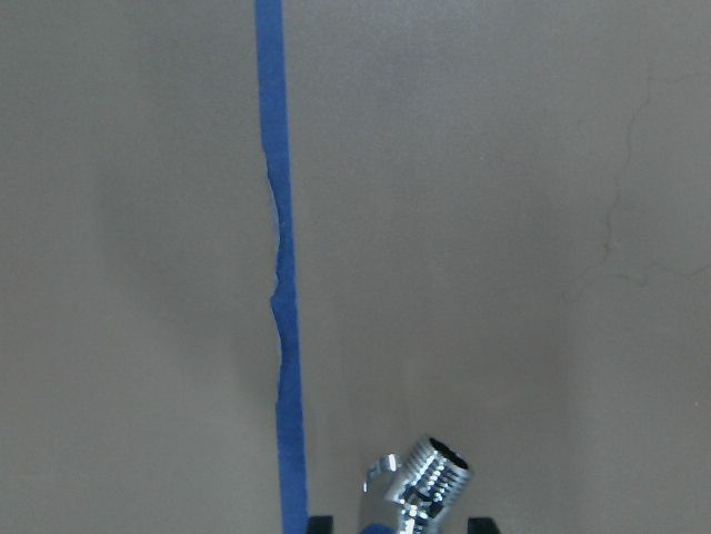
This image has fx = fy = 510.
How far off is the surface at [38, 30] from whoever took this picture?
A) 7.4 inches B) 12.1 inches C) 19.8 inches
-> A)
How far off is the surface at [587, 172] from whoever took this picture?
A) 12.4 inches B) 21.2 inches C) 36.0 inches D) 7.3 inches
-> D)
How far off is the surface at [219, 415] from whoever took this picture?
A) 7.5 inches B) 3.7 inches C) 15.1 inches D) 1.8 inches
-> A)
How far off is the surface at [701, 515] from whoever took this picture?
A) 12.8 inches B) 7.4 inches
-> B)
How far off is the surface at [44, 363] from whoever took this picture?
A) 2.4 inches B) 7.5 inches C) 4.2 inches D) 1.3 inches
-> B)
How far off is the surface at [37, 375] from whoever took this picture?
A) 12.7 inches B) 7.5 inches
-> B)
